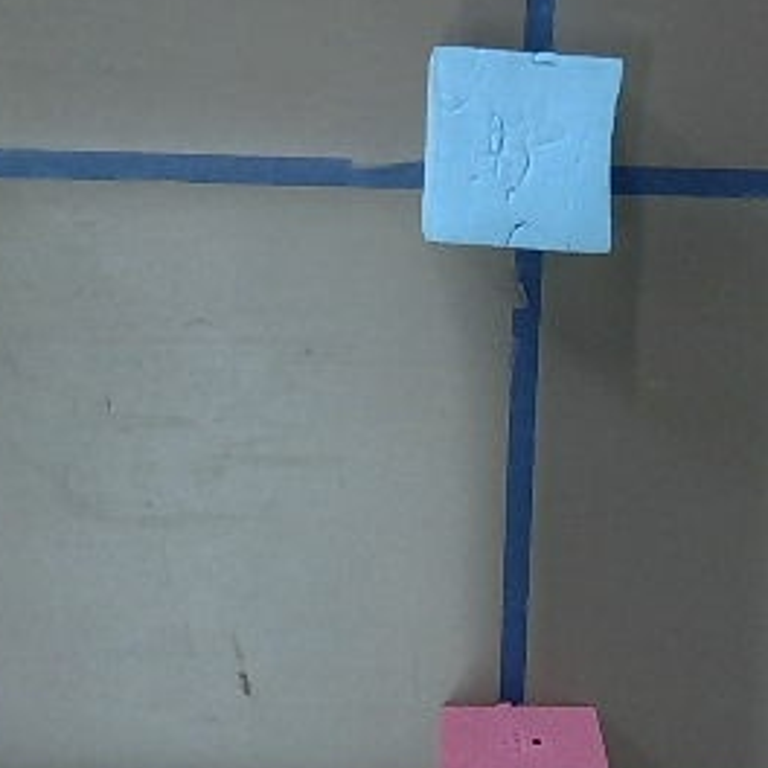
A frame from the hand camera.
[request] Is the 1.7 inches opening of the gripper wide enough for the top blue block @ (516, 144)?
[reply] no
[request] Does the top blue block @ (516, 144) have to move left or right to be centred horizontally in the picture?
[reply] left
